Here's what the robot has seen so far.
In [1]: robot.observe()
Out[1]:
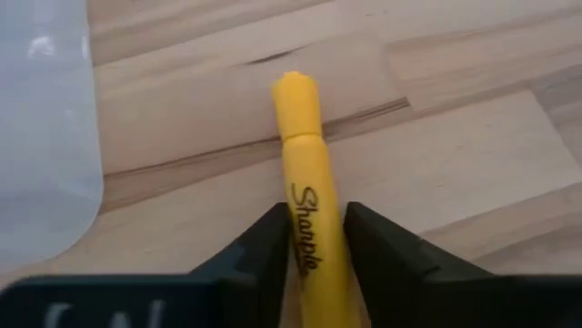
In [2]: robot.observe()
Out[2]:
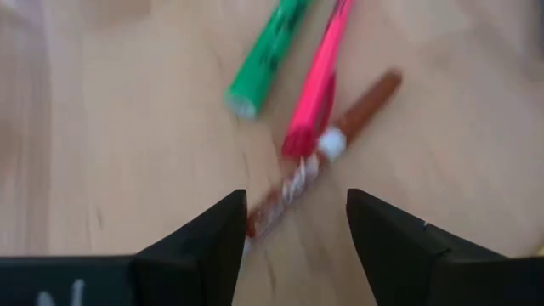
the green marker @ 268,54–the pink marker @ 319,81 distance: 3.1 centimetres
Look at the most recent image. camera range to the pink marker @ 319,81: 12.8 centimetres
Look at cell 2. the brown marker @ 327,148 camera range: 12.1 centimetres
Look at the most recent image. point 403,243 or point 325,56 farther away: Point 325,56
